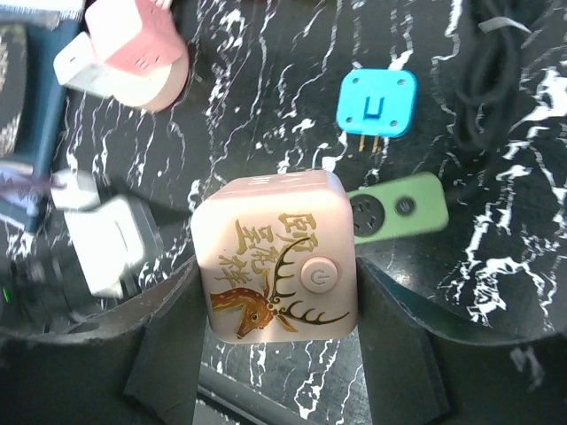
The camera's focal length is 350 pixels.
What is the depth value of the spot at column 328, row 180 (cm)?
13.4
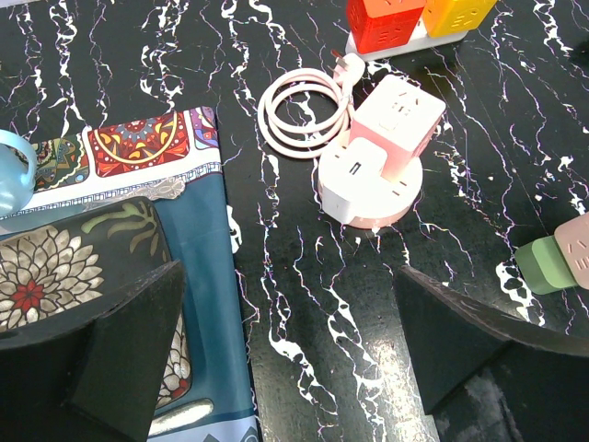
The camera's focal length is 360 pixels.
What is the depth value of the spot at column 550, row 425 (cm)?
6.5
